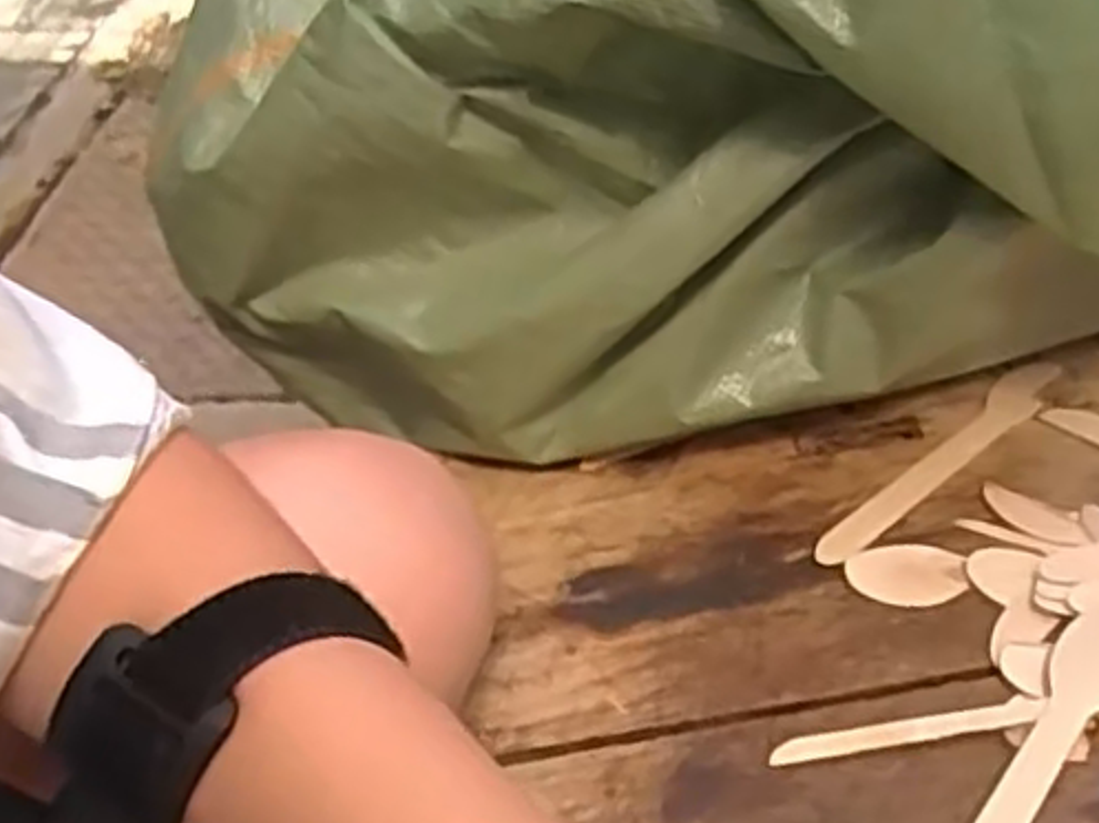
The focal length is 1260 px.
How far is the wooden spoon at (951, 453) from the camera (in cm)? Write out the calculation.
Opposite edges: (825, 567), (1054, 364)
True size across the line of sight ≈ 12.7 cm
Size in the image = √((1054 − 825)² + (567 − 364)²) = 306 px
Depth = focal length × true size / size in the image = 1260 × 12.7 / 306 = 52.3 cm
